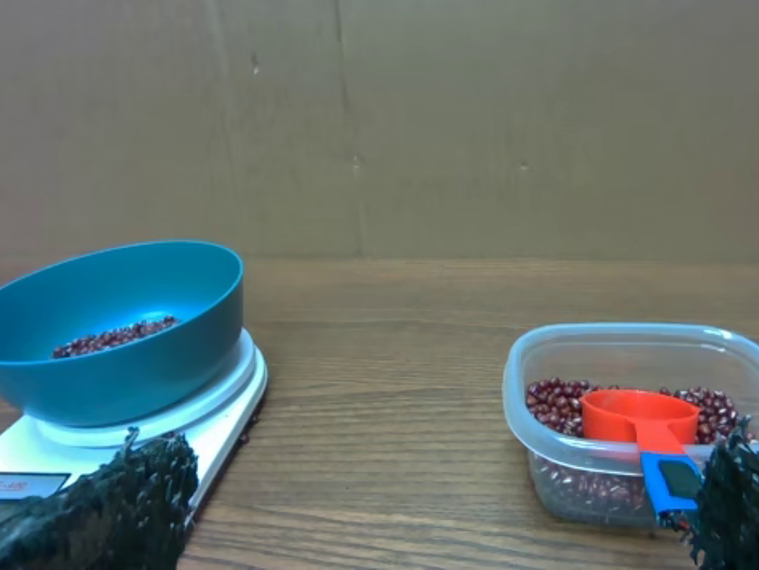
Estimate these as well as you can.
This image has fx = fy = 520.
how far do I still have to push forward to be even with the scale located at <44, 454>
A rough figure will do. 18 cm
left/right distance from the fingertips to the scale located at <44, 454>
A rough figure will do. 26 cm to the left
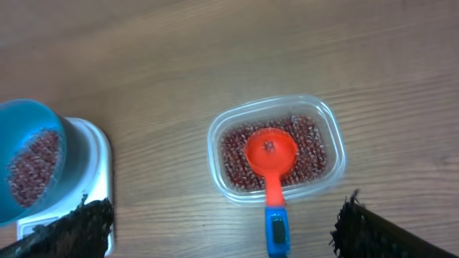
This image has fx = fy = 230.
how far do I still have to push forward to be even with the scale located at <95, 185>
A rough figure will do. 22 cm
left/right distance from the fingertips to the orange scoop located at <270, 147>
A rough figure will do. 6 cm to the right
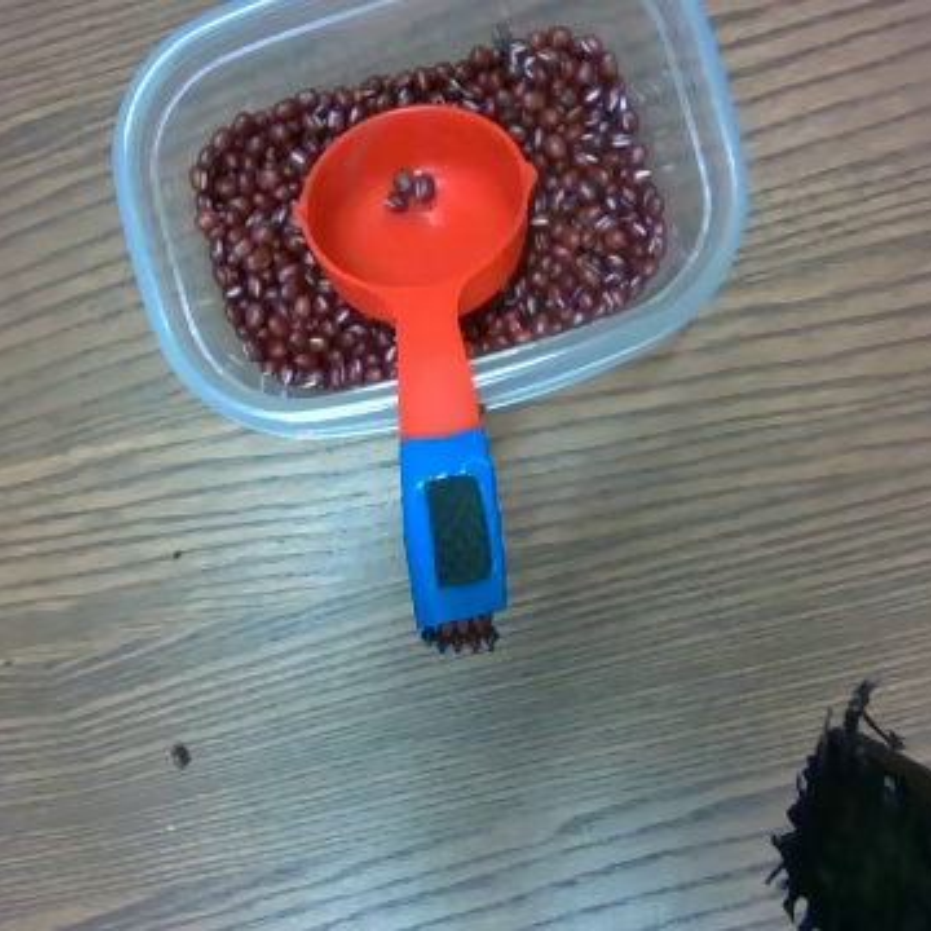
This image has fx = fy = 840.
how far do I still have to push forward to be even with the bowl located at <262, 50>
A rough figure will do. 18 cm
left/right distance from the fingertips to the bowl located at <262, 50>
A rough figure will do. 4 cm to the left
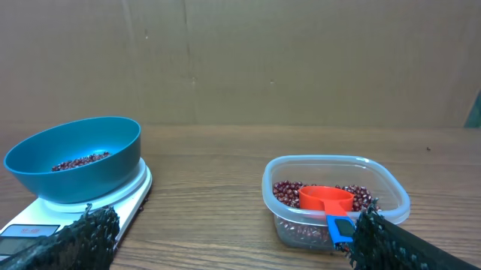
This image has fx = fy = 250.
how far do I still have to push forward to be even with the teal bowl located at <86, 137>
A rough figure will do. 30 cm
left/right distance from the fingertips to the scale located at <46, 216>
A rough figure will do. 26 cm to the left
